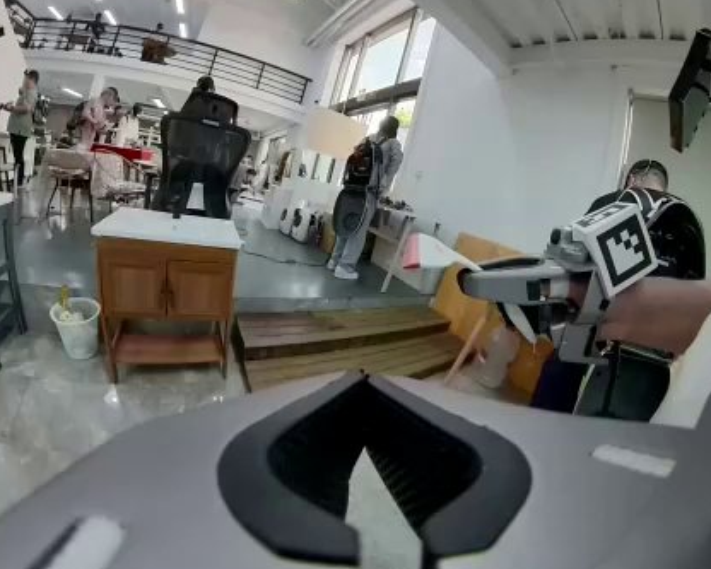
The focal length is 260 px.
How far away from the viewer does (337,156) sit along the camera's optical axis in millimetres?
3509

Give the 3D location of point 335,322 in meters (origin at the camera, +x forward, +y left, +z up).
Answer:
(1.817, 0.138, -0.266)

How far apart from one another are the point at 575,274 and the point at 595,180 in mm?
2080

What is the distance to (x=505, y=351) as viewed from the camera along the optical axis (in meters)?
1.688

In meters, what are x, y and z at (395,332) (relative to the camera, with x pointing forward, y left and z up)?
(1.907, -0.296, -0.359)

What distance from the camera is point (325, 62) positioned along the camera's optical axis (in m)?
5.054

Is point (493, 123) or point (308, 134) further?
point (308, 134)

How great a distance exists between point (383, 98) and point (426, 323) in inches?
151.00

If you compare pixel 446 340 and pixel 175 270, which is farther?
pixel 446 340

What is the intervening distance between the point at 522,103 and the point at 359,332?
2.444 metres

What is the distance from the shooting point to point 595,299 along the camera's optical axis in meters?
0.186

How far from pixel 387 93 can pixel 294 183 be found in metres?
2.270

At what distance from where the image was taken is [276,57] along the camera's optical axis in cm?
485.7

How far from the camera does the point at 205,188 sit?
1332 mm

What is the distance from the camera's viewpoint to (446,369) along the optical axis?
1894 millimetres

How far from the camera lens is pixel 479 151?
85.02 inches

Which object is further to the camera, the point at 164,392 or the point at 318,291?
the point at 318,291

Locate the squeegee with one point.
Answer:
(440, 255)
